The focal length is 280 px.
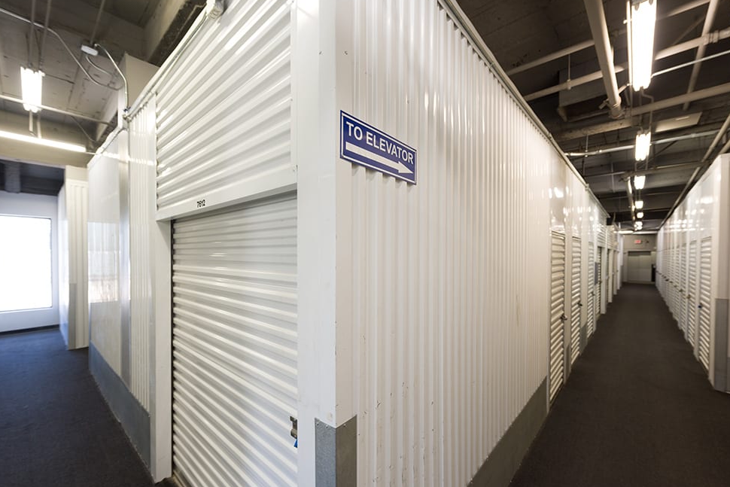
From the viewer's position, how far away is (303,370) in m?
1.11

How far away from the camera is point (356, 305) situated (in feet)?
3.60

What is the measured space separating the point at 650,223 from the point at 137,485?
884 inches

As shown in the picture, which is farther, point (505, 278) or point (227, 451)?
point (505, 278)

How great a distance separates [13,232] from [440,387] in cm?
1085

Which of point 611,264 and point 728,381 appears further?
point 611,264

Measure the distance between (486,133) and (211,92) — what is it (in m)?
1.90

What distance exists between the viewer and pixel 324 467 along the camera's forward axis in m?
1.04

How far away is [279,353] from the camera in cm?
143

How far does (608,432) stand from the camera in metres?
3.05

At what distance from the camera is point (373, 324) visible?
118cm

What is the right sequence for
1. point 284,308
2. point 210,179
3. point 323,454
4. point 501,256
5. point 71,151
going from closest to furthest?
point 323,454 < point 284,308 < point 210,179 < point 501,256 < point 71,151

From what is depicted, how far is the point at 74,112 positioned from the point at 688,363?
1196 cm

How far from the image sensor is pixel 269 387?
1.51 meters

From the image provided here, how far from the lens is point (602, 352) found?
5546 mm

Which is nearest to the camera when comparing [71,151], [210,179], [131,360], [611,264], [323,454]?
[323,454]

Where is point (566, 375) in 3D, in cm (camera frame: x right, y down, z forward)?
(308, 201, 425)

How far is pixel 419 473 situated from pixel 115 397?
4047 millimetres

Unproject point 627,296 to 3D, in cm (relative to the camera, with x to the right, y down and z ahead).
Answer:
(1232, 246, 1296)

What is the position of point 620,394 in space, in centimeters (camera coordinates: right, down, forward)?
(358, 211, 388)

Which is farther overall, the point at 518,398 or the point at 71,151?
the point at 71,151

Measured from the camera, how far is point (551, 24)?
319cm

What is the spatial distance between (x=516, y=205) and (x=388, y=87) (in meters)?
1.87
